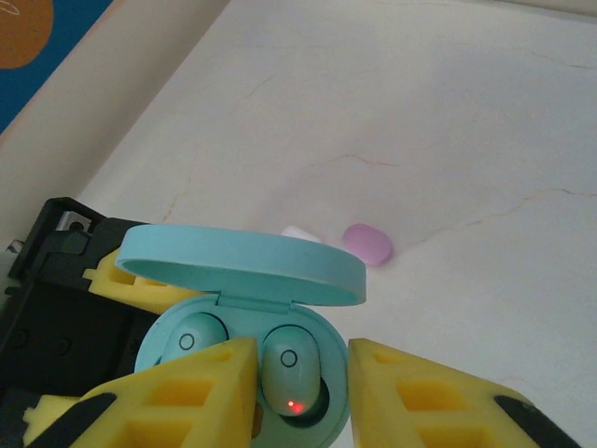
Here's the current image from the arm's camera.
Input: Which way is the pink earbud at (366, 245), left or right of the gripper jaws?
Output: right
Input: Project the fingertip-to-pink earbud at (366, 245) vector onto the approach axis: how long is it (millimeters)? Digits only.
Output: 303
